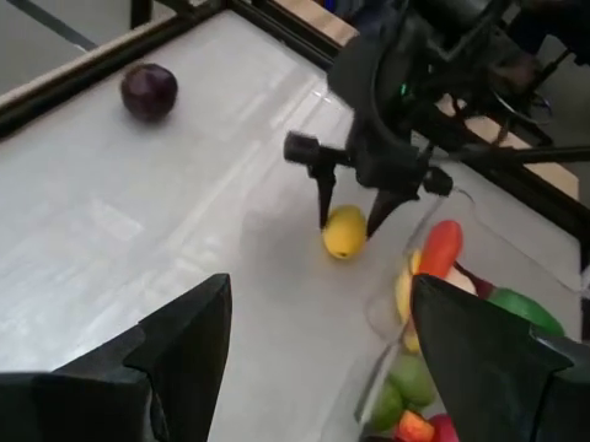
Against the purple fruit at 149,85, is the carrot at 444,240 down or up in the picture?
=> Down.
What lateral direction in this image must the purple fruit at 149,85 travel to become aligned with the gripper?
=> Right.
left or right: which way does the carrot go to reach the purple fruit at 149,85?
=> Left.
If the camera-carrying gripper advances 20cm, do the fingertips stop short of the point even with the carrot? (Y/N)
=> Y.
